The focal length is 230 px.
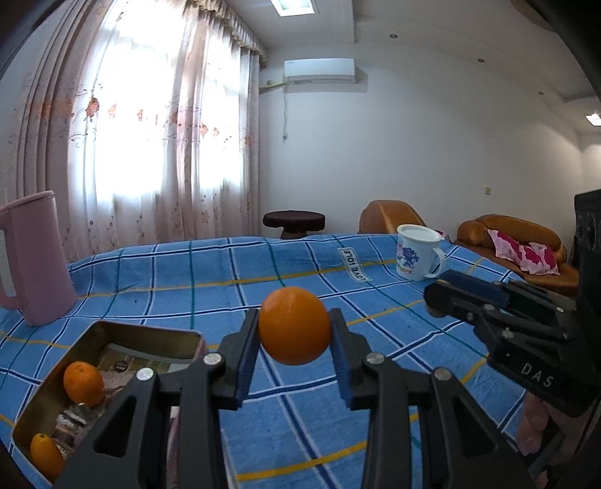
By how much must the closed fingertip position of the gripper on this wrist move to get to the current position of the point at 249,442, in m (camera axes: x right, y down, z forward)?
(-0.034, 0.109, 0.003)

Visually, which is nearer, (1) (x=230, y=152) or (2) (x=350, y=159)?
(1) (x=230, y=152)

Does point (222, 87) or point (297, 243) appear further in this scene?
point (222, 87)

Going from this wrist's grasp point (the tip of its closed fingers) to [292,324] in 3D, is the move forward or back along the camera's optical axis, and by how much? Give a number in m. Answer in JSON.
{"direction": "back", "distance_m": 0.034}

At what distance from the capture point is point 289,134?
234.5 cm

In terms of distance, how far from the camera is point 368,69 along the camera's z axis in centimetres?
189.6

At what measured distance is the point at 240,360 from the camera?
0.078m

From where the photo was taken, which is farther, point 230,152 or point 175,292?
point 230,152

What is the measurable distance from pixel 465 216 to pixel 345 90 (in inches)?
80.57

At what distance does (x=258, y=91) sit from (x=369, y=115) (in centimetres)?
131.4

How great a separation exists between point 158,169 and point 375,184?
2103 millimetres

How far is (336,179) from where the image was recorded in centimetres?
240.8

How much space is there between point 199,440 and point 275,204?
266.0cm

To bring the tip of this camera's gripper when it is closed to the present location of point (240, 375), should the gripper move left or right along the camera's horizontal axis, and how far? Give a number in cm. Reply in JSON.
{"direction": "left", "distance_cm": 1.9}

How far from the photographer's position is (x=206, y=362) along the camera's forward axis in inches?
2.93

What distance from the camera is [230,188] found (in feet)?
6.689

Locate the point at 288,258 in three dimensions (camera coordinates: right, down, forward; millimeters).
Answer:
(-10, 2, 438)

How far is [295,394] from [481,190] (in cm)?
308.3

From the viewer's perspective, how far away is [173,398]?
0.062 meters

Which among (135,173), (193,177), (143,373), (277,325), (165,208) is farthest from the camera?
(193,177)

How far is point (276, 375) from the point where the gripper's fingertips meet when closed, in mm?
114

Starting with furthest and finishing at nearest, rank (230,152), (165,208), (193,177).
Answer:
(230,152) > (193,177) > (165,208)

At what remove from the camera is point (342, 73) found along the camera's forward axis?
1848 millimetres

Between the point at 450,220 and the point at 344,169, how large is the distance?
1.410 metres

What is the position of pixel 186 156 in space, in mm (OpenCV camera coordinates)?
(-721, -679, 1323)

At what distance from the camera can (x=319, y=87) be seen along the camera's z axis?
2.091 metres

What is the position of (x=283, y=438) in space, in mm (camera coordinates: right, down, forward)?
(-8, 142, 139)
